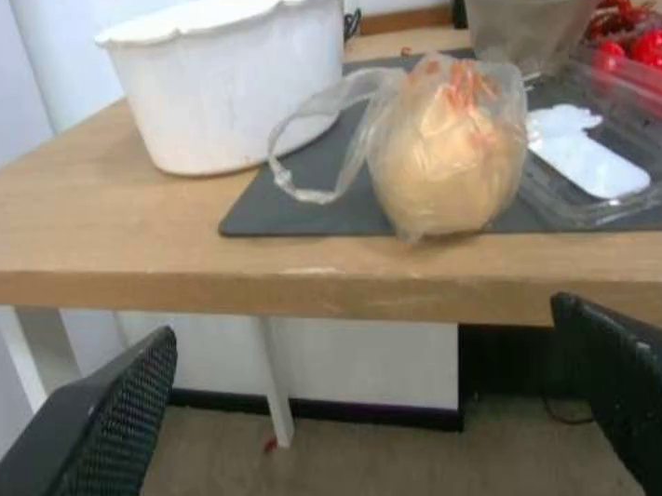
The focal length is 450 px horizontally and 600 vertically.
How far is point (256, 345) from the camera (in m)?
1.047
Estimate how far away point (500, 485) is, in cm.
94.7
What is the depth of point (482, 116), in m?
0.236
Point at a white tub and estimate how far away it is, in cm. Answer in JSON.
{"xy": [216, 68], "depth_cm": 33.2}
